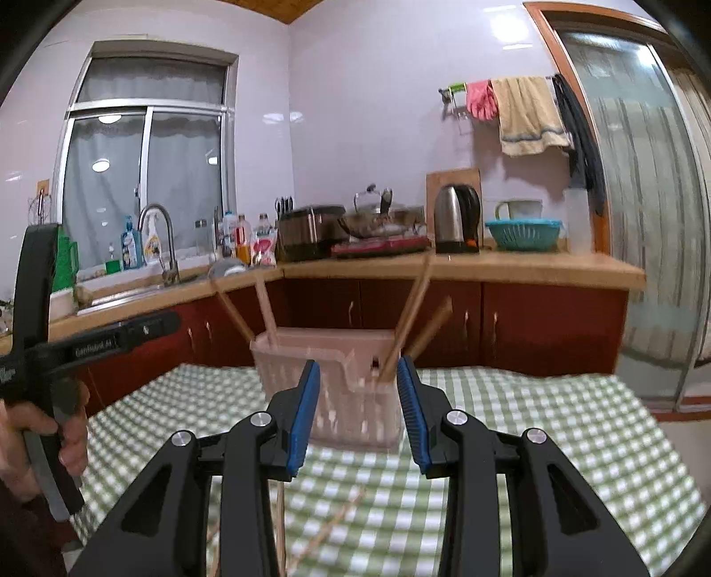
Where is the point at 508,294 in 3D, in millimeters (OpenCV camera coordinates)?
(345, -12, 558)

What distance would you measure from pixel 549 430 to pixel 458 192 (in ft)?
2.363

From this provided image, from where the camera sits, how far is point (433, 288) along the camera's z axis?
0.673 meters

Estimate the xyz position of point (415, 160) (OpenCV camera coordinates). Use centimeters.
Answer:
(27.6, -66.9, 117.5)

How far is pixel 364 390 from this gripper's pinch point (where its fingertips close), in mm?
171

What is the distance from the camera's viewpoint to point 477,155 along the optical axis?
98.8 cm

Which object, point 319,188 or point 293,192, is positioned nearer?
point 319,188

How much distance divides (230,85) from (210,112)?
0.256 m

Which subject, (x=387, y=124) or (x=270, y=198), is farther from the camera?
(x=270, y=198)

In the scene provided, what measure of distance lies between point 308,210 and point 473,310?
2.563 feet

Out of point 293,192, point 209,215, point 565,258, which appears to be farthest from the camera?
point 293,192

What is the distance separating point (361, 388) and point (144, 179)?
155.4cm

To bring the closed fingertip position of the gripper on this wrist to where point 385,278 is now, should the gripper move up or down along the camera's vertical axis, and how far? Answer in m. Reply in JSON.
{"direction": "up", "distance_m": 0.096}

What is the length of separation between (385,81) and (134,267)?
5.277 feet

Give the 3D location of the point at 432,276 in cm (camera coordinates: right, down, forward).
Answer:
(18.3, -5.7, 65.4)

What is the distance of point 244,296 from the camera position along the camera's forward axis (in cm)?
90.0

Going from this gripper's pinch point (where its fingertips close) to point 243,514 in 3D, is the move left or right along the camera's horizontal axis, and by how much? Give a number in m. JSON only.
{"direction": "left", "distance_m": 0.027}

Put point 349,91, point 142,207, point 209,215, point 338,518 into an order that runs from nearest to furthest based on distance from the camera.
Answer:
point 338,518, point 142,207, point 349,91, point 209,215

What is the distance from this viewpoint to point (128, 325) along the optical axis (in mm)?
136

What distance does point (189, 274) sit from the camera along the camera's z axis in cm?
117.1

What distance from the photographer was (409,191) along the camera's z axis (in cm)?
123.7

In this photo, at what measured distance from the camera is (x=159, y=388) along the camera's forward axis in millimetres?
486

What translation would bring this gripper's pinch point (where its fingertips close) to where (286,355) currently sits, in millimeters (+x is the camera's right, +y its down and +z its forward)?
(-83, 28, 175)

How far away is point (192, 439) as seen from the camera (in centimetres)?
6.3

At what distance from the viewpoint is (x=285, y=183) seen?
66.02 inches

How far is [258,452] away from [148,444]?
0.437 m

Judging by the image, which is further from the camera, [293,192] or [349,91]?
[293,192]
